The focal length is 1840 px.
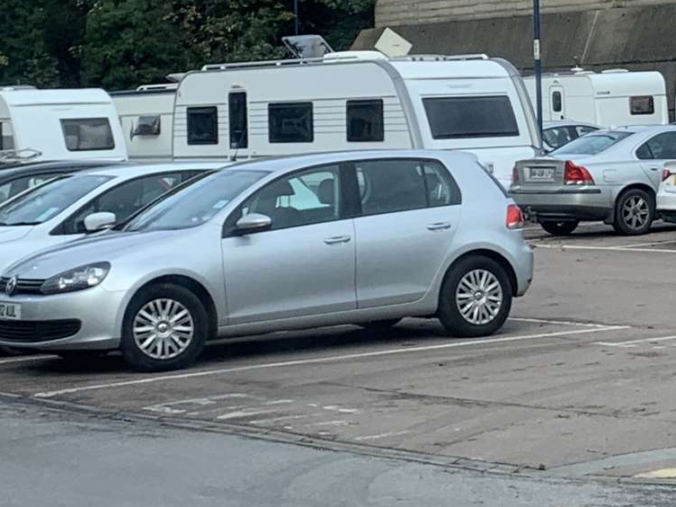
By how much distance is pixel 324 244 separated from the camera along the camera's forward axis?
15.2 metres

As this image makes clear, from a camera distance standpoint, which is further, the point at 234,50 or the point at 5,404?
the point at 234,50

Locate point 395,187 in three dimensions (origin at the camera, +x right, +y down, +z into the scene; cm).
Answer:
(50, -57, 1578)

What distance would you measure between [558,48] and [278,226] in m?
42.3

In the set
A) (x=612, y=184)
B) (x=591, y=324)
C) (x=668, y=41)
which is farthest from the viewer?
(x=668, y=41)

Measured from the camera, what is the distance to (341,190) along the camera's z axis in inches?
610

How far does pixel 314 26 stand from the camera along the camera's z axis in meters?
63.6

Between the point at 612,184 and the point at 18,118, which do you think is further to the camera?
the point at 18,118

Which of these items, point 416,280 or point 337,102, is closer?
point 416,280

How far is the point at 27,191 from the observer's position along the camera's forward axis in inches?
724

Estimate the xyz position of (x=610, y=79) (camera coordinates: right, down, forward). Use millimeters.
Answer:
(6439, -4113, 43034)

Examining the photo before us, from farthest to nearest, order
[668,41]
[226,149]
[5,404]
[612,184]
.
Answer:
1. [668,41]
2. [226,149]
3. [612,184]
4. [5,404]

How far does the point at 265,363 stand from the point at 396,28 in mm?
44904

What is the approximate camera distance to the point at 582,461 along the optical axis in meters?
10.3

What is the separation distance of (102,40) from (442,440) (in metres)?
51.4

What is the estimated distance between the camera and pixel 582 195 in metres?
27.3

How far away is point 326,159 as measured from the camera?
1559 cm

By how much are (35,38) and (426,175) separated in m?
48.0

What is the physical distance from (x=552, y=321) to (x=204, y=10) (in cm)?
4575

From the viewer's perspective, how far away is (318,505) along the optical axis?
9.23 metres

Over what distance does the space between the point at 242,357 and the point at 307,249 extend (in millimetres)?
1205

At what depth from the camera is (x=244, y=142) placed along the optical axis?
106 feet

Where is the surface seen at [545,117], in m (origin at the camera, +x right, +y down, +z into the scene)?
(4.88, -3.22, 43.13)
